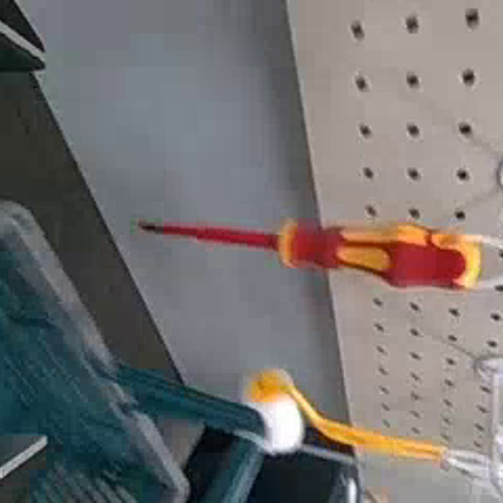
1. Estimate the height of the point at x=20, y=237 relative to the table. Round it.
17 cm.
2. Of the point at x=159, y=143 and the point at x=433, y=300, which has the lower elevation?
The point at x=159, y=143.
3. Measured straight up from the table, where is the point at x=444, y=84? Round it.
3 cm.
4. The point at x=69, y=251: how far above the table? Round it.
5 cm.
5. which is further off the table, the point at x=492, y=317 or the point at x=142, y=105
The point at x=492, y=317.
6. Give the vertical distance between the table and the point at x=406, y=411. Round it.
3 cm.
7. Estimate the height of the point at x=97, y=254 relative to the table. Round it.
3 cm.
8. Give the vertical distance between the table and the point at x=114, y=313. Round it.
4 cm.
